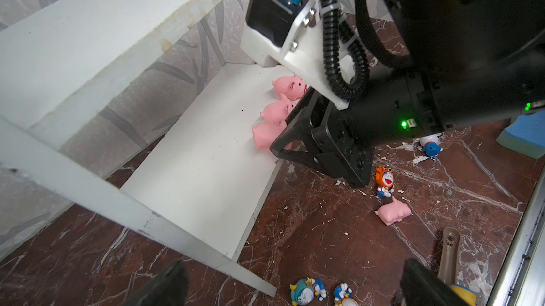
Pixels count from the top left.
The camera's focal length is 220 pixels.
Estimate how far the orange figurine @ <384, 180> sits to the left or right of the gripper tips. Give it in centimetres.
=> About 15 centimetres right.
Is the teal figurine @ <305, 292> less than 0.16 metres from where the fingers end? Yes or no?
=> no
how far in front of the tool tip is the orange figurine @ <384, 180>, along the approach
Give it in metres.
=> Estimated 0.24 metres.
